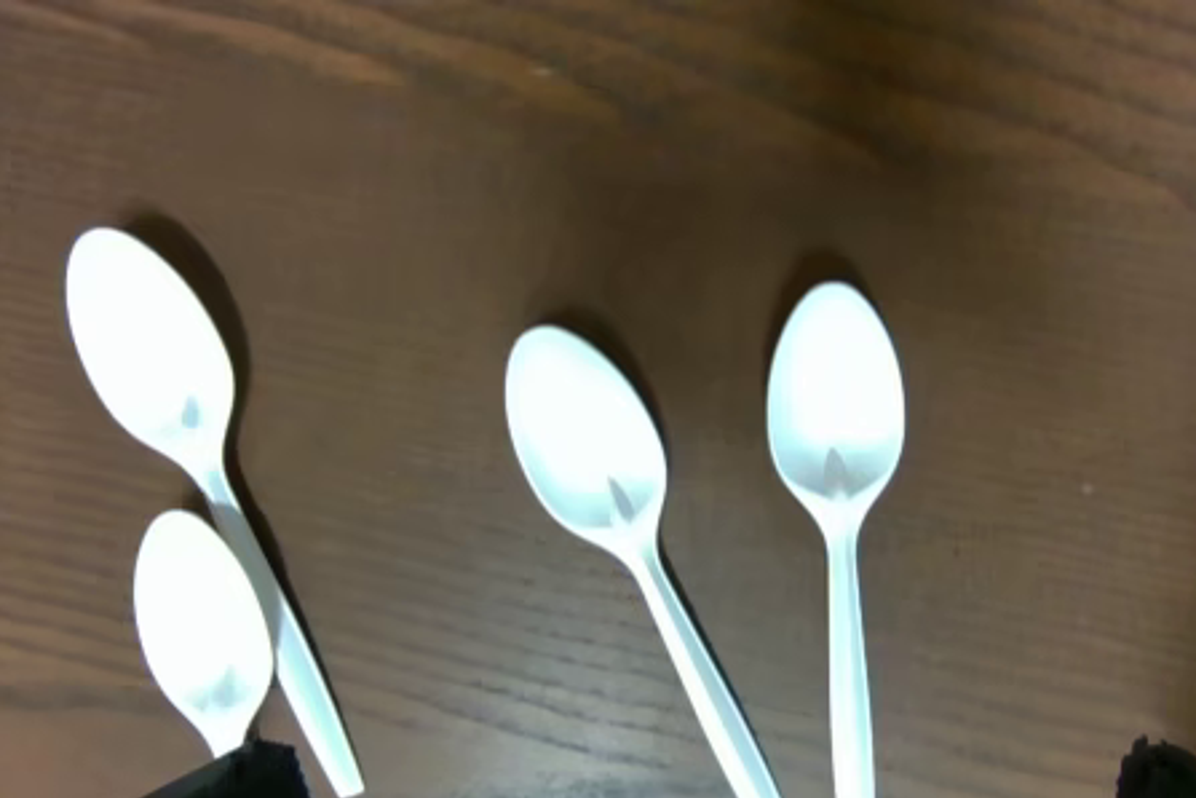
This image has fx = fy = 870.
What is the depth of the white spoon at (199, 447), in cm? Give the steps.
True size: about 16.2 cm
Opposite edges: (91, 230), (358, 764)
Size in pixels = sqrt((358 - 91)^2 + (764 - 230)^2) = 597 px
Distance = focal length * true size / size in pixels = 870 * 16.2 / 597 = 23.6 cm
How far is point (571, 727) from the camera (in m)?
0.249
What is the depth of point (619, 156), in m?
0.243
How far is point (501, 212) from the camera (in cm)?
24.3
